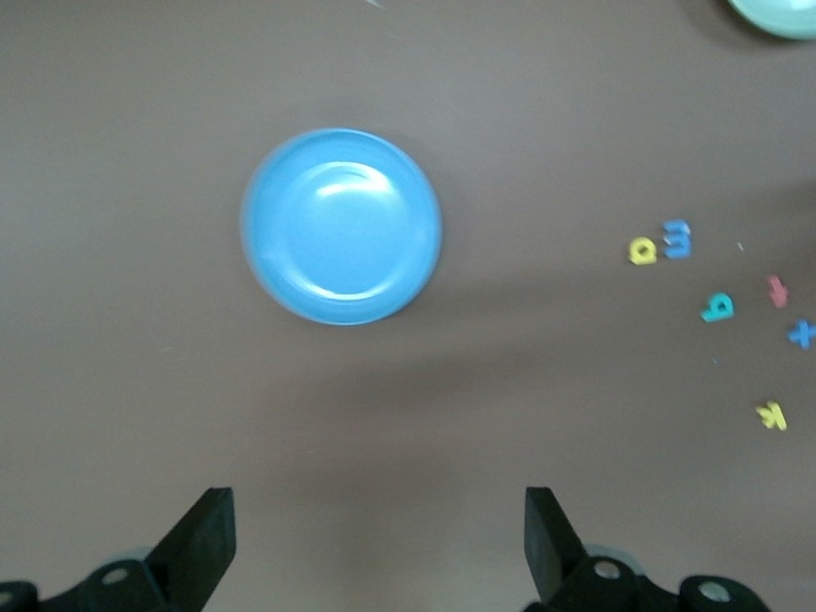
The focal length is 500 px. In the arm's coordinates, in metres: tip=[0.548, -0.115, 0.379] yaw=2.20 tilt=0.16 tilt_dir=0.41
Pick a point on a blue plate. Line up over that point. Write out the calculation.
Blue plate: pixel (341, 223)
Where the gripper would land: (414, 285)
Gap right in the image ~ -0.075 m
Gap up in the image ~ 0.063 m
Image right, in the arm's axes = (cos(yaw), sin(yaw)) = (cos(2.20), sin(2.20)) = (-0.589, 0.808)
Image up, in the arm's axes = (-sin(yaw), cos(yaw)) = (-0.808, -0.589)
Move = gap right * image right + gap up * image up = -0.075 * (-0.589, 0.808) + 0.063 * (-0.808, -0.589) = (-0.007, -0.098) m
Target = tip + move = (0.548, -0.115) + (-0.007, -0.098) = (0.541, -0.213) m
Distance to move = sqrt((-0.007)**2 + (-0.098)**2) = 0.098 m
Lined up before moving (within 0.02 m)? 0.098 >= 0.02, so no
